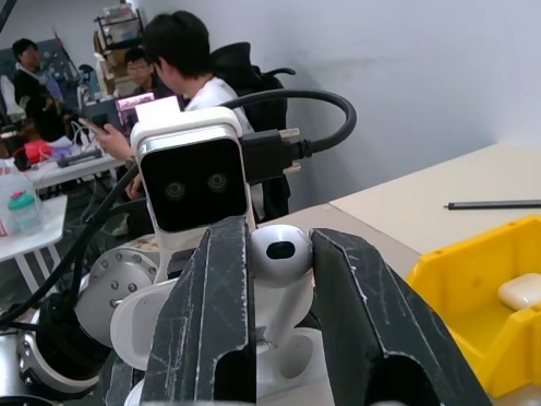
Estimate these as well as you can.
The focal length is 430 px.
Depth-wise, which is further back, the spot at (48, 354) or the tiny white earbud near (280, 258)?

spot at (48, 354)

How far from the camera would you say the spot at (272, 251) is? Measure in centimeters. Just the number.

9.9

Give me the depth of the spot at (265, 169). Measure in centimeters. Just the number.

19.7

Calculate the distance from the spot at (236, 146) to the tiny white earbud near (280, 258). Measure in centimeters. Just the number.

8.5

